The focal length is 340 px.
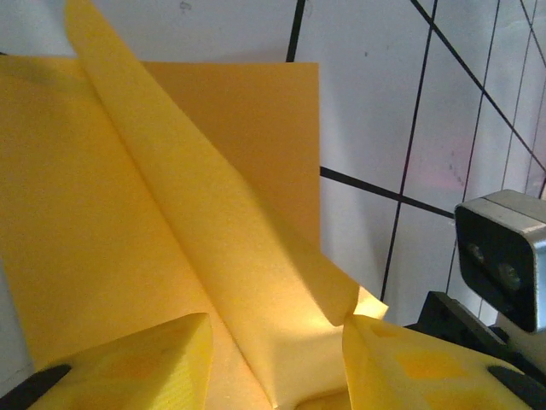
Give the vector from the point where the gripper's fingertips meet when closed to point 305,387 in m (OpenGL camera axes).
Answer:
(0.012, -0.036, -0.037)

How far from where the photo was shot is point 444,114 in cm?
21.5

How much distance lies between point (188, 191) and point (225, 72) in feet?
0.132

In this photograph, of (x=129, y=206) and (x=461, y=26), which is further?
(x=461, y=26)

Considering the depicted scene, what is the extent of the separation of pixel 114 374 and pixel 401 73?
177 millimetres

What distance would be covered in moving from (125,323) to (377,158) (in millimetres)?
132

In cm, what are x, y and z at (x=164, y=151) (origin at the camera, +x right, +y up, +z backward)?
(-2.7, 1.4, -8.6)

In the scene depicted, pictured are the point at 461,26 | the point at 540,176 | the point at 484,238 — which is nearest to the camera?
the point at 484,238

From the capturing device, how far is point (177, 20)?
0.091 metres

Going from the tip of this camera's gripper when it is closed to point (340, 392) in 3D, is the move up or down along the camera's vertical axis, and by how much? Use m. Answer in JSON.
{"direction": "down", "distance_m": 0.039}

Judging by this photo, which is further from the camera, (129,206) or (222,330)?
(222,330)

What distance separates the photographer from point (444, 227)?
0.237 m

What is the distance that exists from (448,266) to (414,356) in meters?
0.208

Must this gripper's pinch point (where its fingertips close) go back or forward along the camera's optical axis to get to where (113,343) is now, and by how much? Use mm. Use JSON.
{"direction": "back", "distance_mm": 21}

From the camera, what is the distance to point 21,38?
70 millimetres

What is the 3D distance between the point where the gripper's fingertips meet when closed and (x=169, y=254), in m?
0.037

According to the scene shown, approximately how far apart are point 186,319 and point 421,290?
185mm

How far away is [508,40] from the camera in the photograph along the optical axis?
0.928 ft

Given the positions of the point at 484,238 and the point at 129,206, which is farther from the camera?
the point at 484,238

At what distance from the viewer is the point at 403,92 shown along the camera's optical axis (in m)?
0.177

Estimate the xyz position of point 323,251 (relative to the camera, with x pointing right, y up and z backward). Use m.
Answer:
(0.023, -0.019, -0.147)

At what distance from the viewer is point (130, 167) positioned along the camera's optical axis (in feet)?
0.288

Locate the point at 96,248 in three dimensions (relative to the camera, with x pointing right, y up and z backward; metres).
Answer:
(-0.044, -0.010, -0.085)

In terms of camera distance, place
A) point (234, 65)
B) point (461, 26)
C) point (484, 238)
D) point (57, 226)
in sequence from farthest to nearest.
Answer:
point (461, 26) → point (484, 238) → point (234, 65) → point (57, 226)

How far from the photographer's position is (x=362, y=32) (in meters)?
0.147

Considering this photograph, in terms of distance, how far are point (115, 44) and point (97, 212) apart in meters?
0.040

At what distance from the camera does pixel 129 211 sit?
8.9 centimetres
